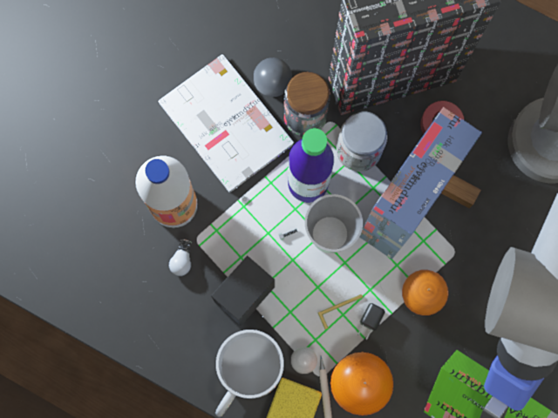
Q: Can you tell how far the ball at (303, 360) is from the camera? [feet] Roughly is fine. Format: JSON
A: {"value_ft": 4}
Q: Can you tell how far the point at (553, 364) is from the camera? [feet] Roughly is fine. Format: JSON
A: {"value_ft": 3}
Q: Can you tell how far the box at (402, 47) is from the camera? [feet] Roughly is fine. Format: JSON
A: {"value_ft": 4}
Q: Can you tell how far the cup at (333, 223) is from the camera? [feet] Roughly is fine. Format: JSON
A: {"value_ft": 5}
